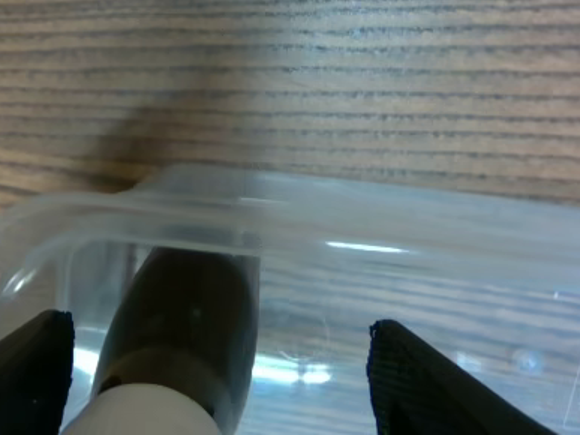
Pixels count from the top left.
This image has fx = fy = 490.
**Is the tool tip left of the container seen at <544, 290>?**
yes

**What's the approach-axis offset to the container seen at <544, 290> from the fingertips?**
~2.6 inches

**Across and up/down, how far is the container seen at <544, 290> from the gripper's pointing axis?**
right 4.6 inches; down 1.7 inches

